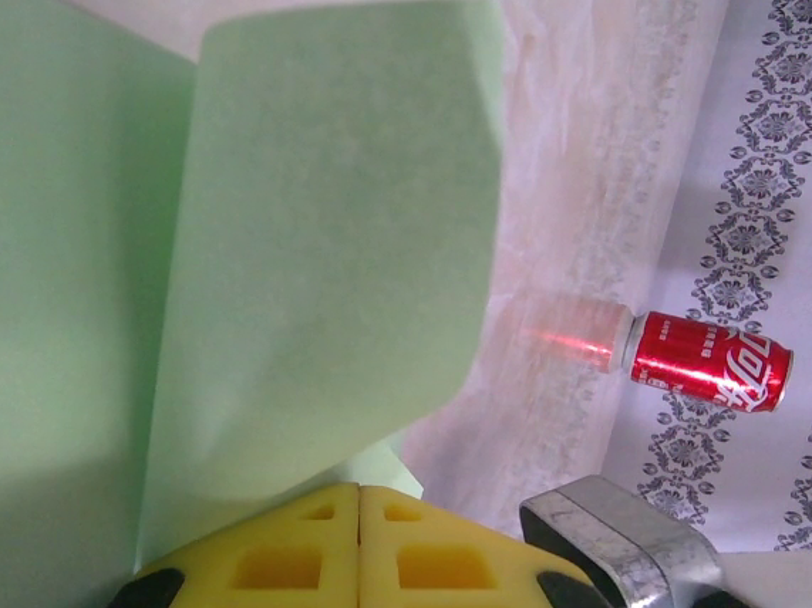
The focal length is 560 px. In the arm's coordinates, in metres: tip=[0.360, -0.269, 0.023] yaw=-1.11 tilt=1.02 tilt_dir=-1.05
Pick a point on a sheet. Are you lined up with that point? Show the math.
Sheet: at (336, 249)
Where the gripper would land if lowered vertically: (320, 495)
Gap right in the image ≈ -0.012 m, ignoring height (the point only appears right of the landing spot because of the viewpoint)
Gap up in the image ≈ 0.050 m
Image right, in the arm's axes = (cos(yaw), sin(yaw)) = (cos(-1.11), sin(-1.11)) = (0.445, -0.896)
Image up, in the arm's axes = (-sin(yaw), cos(yaw)) = (0.896, 0.445)
Move = gap right × image right + gap up × image up = -0.012 × (0.445, -0.896) + 0.050 × (0.896, 0.445) = (0.039, 0.033) m
New position = tip + move = (0.360, -0.269) + (0.039, 0.033) = (0.399, -0.236) m
Length of the move = √(0.039² + 0.033²) = 0.051 m
Lined up (within 0.02 m)? 0.051 ≥ 0.02, so no
